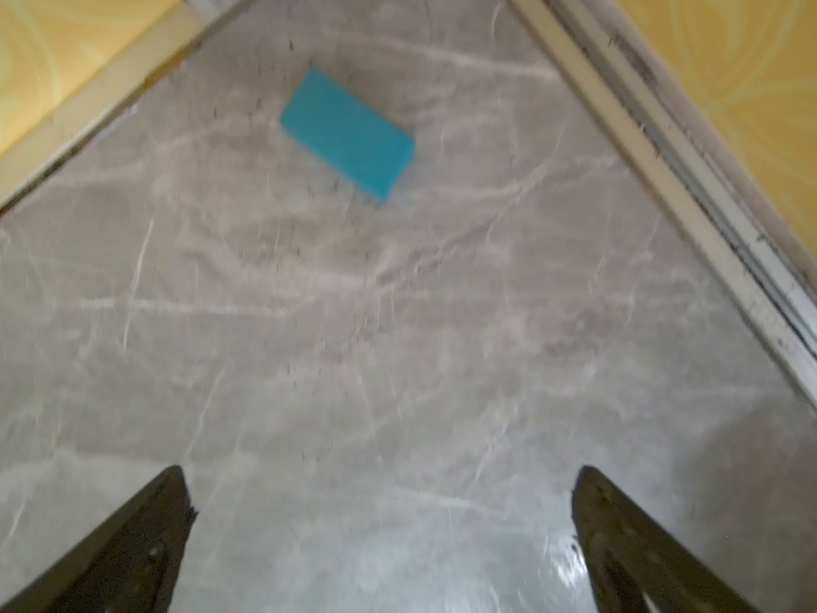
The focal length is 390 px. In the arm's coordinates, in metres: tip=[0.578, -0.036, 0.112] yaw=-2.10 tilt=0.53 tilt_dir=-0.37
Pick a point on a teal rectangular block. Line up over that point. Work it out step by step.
Teal rectangular block: pixel (366, 148)
Spot straight below the gripper: (383, 385)
Offset right in the image ≈ -0.008 m
Offset up in the image ≈ 0.104 m
Image right, in the arm's axes = (cos(yaw), sin(yaw)) = (cos(-2.10), sin(-2.10)) = (-0.505, -0.863)
Image up, in the arm's axes = (-sin(yaw), cos(yaw)) = (0.863, -0.505)
Move = offset right * image right + offset up * image up = -0.008 * (-0.505, -0.863) + 0.104 * (0.863, -0.505) = (0.094, -0.046) m
Goal = tip + move = (0.578, -0.036) + (0.094, -0.046) = (0.672, -0.082) m
Distance to move = sqrt(0.094^2 + (-0.046)^2) = 0.105 m
Lined up before the move (within 0.02 m)? 0.105 >= 0.02, so no
